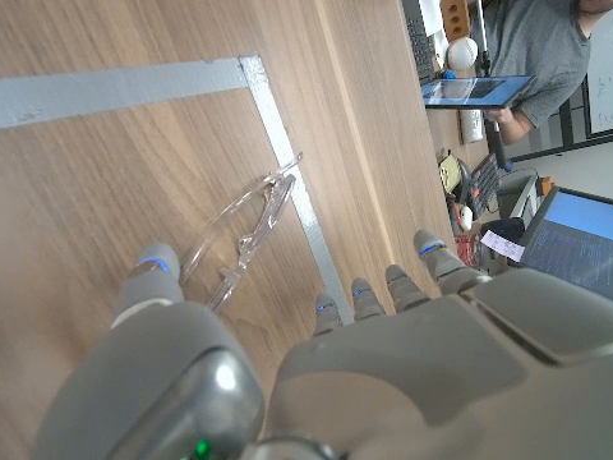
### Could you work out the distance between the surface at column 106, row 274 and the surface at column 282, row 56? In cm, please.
19 cm

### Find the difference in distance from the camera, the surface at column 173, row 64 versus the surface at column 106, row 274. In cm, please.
3 cm

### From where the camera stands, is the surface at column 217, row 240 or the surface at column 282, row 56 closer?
the surface at column 217, row 240

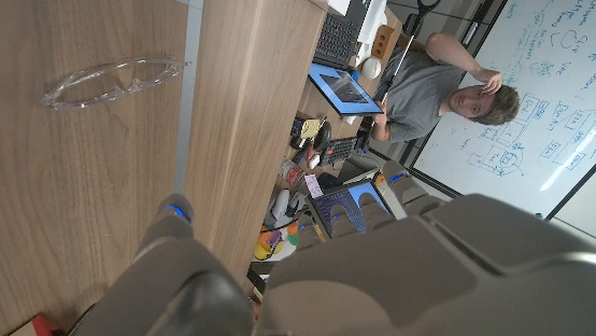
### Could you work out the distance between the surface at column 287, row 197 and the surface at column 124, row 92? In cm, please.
62 cm

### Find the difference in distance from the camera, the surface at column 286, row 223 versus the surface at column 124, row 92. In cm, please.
64 cm

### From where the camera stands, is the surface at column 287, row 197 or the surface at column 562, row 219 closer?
the surface at column 287, row 197

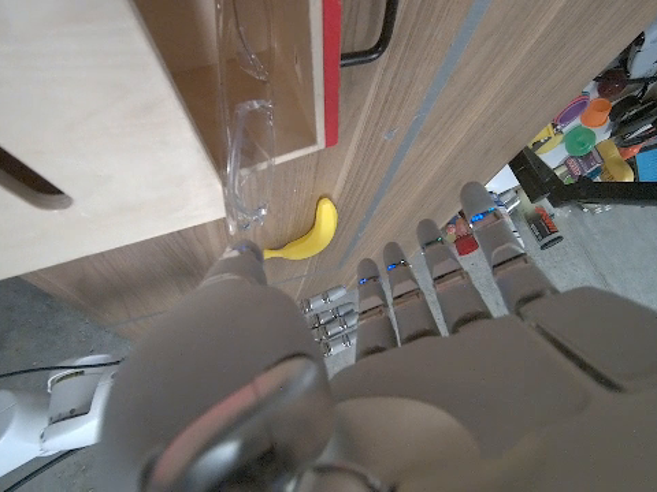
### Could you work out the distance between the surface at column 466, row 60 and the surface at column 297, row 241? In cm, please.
33 cm

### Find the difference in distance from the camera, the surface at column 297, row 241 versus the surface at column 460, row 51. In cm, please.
23 cm

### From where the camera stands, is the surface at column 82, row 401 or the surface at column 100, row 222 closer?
the surface at column 100, row 222

